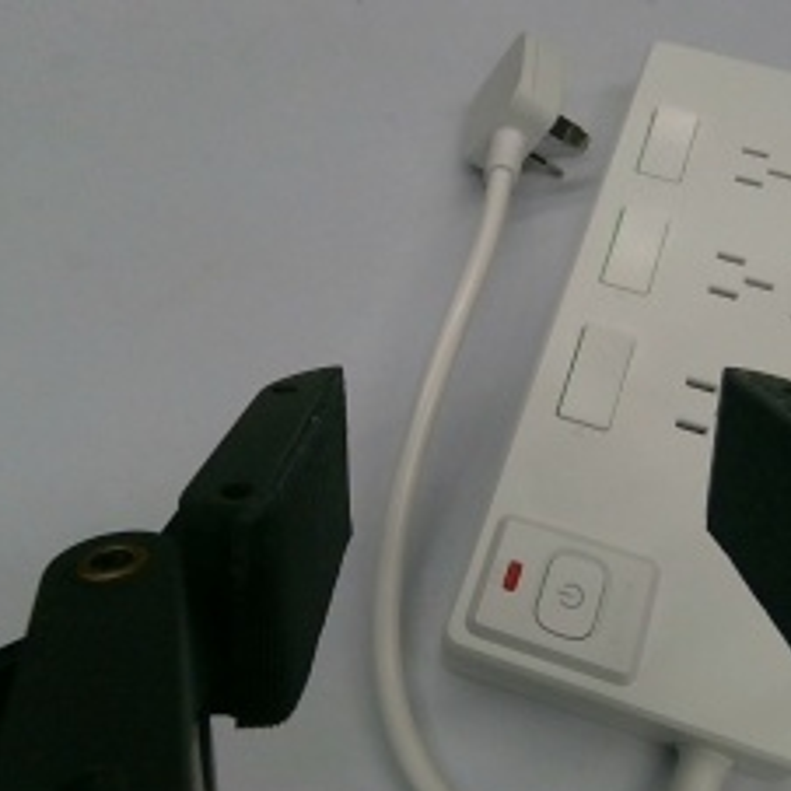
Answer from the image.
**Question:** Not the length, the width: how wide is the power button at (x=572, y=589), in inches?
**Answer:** About 0.5 inches.

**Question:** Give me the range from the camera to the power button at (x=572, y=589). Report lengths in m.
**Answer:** About 0.170 meters.

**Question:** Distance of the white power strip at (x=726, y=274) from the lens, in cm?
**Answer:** About 21.4 centimeters.

